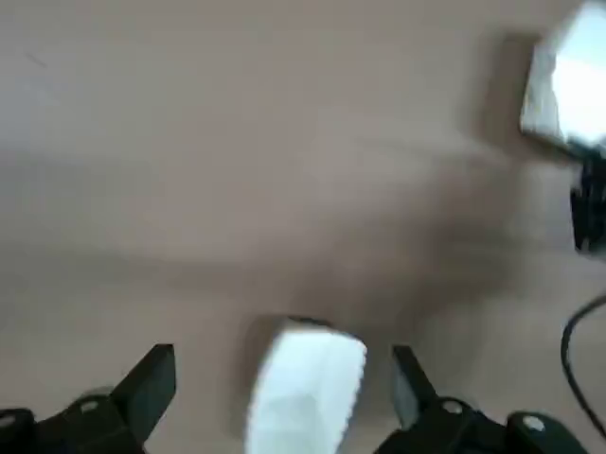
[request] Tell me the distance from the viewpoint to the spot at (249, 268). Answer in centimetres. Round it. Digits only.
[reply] 32
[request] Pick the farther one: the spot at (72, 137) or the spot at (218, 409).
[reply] spot at (218, 409)
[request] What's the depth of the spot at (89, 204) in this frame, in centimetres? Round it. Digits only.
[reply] 29
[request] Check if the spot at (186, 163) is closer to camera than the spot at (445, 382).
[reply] Yes.
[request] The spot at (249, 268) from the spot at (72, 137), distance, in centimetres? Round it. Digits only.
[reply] 17
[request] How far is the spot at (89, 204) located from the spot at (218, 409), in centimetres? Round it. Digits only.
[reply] 21
